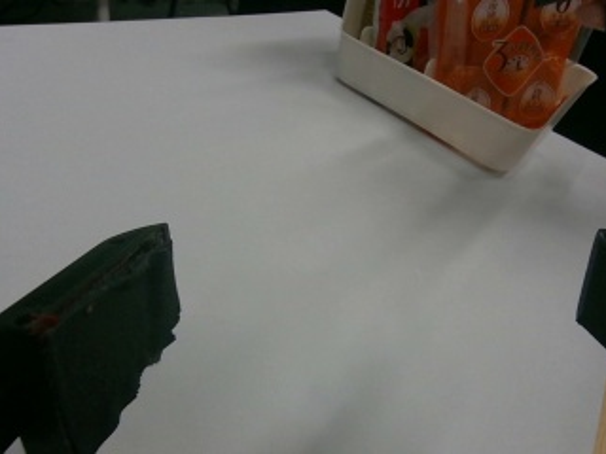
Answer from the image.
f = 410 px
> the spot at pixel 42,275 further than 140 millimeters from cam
Yes.
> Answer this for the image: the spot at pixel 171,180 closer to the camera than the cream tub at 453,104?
Yes.
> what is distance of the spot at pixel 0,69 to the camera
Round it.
31 centimeters.
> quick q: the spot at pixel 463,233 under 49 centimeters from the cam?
Yes.
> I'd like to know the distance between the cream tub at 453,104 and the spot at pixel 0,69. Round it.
35 centimeters.
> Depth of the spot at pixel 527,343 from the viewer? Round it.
23 centimeters.
